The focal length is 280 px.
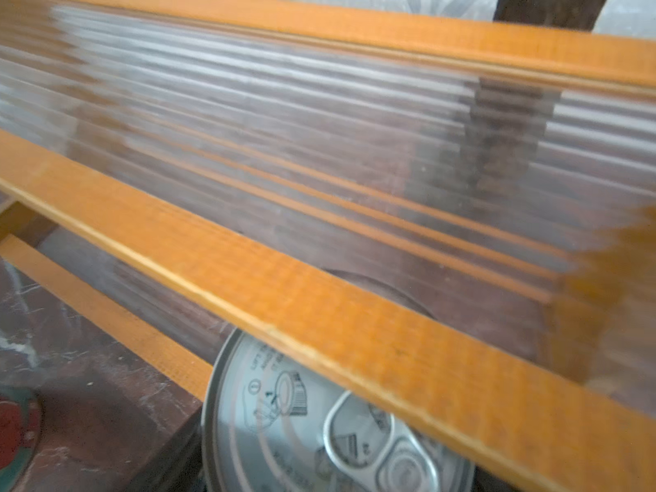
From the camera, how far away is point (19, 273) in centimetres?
28.7

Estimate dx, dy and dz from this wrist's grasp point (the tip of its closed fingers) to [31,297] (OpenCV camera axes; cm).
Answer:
(-28.6, -0.5, 17.5)

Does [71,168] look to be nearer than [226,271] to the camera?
No

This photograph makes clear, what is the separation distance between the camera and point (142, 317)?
24.5cm

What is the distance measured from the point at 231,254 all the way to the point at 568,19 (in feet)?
0.684

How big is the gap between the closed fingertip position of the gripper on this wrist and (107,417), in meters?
0.214

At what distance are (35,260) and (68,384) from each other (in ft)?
0.383

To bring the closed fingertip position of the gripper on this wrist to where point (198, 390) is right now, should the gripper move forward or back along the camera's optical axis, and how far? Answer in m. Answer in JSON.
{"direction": "forward", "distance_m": 0.093}

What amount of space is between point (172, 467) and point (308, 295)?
0.049 m

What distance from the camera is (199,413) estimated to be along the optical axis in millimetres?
82

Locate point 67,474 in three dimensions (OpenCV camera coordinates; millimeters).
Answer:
(-181, 148, 194)

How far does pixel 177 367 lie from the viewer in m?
0.198

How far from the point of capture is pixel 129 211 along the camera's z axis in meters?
0.088

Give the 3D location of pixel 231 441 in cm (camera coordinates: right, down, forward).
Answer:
(-2.6, 5.0, 7.5)

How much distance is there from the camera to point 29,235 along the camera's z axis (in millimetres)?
295

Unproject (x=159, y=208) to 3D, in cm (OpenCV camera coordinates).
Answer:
(-5.3, -1.1, 8.8)

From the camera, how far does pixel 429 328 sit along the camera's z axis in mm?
62

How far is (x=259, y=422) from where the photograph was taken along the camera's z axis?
79mm

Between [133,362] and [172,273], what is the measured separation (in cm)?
21.0

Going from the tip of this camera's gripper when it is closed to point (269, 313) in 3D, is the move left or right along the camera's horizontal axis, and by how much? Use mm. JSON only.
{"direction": "left", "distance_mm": 16}

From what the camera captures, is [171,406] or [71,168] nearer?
[71,168]

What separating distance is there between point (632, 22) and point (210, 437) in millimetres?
501

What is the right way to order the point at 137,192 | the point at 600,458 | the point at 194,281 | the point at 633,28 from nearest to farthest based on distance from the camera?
the point at 600,458 < the point at 194,281 < the point at 137,192 < the point at 633,28

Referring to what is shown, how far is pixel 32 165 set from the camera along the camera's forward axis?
0.106m

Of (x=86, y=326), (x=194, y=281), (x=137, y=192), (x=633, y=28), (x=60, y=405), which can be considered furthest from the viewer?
(x=633, y=28)

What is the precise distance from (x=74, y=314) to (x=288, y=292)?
0.294 m

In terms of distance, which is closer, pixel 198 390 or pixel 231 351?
pixel 231 351
